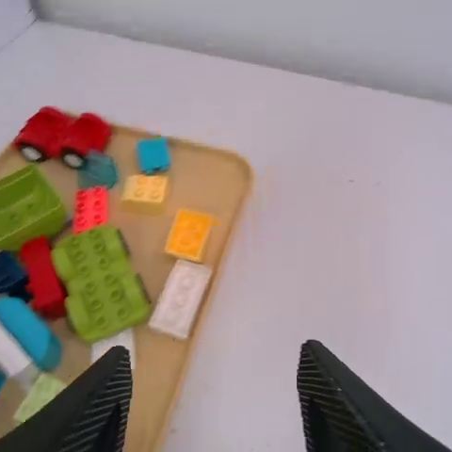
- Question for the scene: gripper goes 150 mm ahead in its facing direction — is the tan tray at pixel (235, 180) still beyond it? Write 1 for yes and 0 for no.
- 1
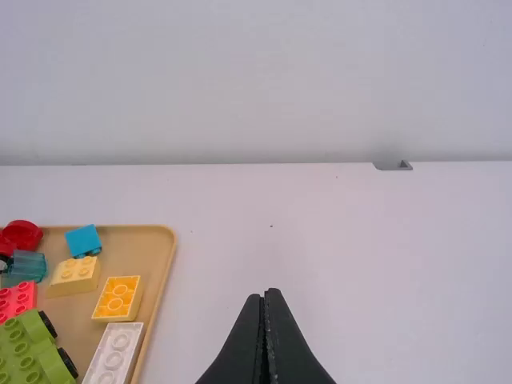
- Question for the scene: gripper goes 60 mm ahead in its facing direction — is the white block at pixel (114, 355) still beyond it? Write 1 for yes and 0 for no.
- 1
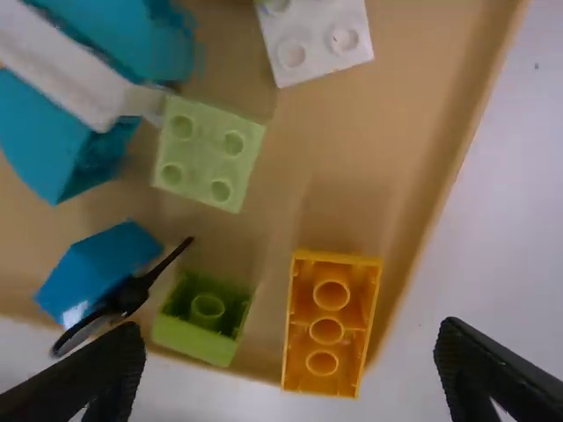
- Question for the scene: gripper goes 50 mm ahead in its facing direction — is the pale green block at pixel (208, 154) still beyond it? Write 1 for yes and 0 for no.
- 0
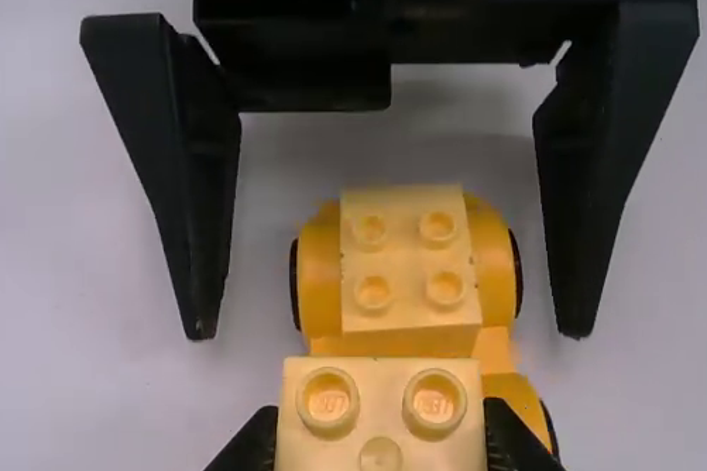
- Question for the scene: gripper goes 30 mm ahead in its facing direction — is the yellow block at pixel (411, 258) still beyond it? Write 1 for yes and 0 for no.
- 1
